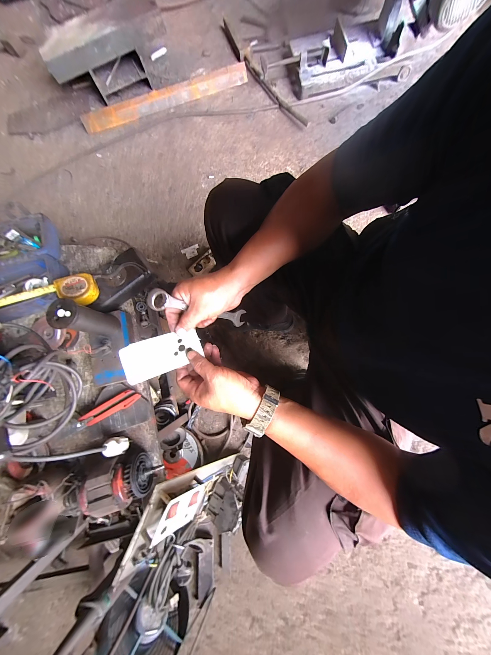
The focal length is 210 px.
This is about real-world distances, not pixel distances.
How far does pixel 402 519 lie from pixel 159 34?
1.785 m

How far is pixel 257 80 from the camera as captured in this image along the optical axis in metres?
1.007

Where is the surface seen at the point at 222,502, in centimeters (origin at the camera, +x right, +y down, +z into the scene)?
(-6.4, 48.9, 59.0)

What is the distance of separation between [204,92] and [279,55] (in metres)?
0.493

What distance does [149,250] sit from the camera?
903 millimetres

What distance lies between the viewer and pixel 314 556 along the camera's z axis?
0.280 metres

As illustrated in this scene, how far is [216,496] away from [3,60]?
2259 mm

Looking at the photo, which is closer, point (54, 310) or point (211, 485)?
point (54, 310)

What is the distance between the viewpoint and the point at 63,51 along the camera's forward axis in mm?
871

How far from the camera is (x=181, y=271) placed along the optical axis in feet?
2.885

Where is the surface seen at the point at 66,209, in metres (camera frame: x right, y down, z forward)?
(-0.808, -0.535, 0.954)

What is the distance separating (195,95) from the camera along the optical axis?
989 millimetres

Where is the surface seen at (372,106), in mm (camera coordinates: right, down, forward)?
(575, -997, 954)

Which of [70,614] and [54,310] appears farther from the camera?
[70,614]

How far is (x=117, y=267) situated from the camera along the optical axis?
520 mm

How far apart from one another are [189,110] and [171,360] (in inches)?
51.20

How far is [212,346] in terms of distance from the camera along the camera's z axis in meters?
0.370

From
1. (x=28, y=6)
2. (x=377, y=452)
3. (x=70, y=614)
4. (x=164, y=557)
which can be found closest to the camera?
(x=377, y=452)

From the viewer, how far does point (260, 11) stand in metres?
1.116

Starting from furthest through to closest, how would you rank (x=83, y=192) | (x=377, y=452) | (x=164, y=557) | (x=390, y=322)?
(x=83, y=192), (x=164, y=557), (x=390, y=322), (x=377, y=452)

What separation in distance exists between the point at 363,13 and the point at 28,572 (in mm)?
2387

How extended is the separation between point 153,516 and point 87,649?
0.403 metres

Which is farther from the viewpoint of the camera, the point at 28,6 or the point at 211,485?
the point at 28,6
